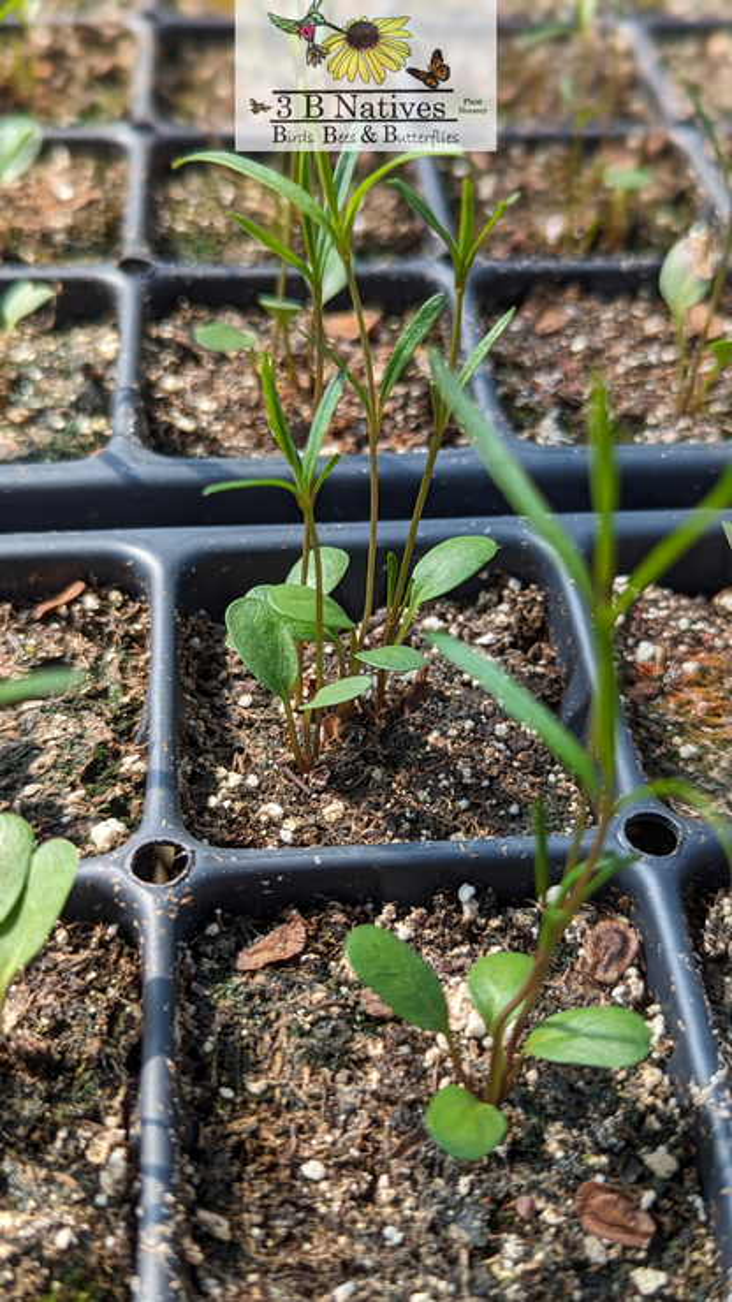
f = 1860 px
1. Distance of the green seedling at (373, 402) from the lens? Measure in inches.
8.8
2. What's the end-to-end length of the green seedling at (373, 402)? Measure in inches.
2.9
